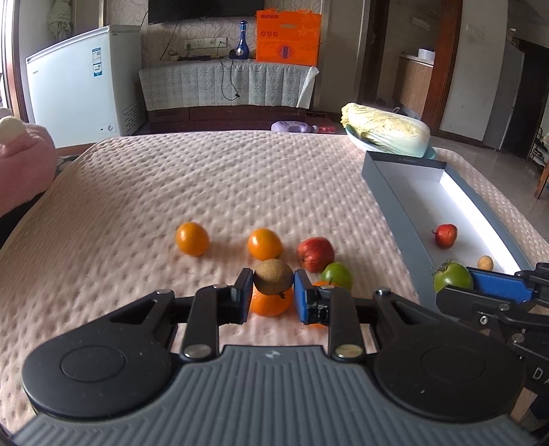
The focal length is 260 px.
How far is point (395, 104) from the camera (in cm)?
311.1
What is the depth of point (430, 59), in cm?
221.4
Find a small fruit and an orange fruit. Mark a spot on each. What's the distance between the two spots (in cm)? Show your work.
Small fruit: pixel (315, 253), depth ≈ 22.9 cm
Orange fruit: pixel (191, 237), depth ≈ 23.8 cm
Difference across the image ≈ 11.7 cm
Depth difference = 23.8 - 22.9 = 0.9 cm
Straight-line distance = √(difference across the image² + depth difference²) = √(11.7² + 0.9²) = 11.7 cm
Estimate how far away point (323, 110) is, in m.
2.091
